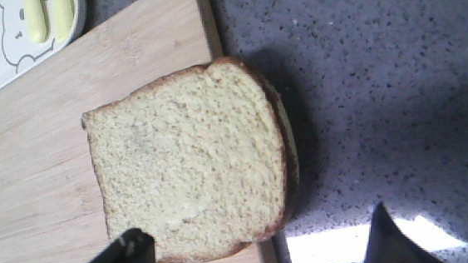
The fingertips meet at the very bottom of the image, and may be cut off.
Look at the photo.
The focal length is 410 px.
Q: how far is the thick brown-crusted bread slice @ (194, 161) off the gripper centerline, left or right?
A: left by 4 centimetres
Q: how far ahead of the gripper tips is the thick brown-crusted bread slice @ (194, 161) along its axis
A: about 12 centimetres
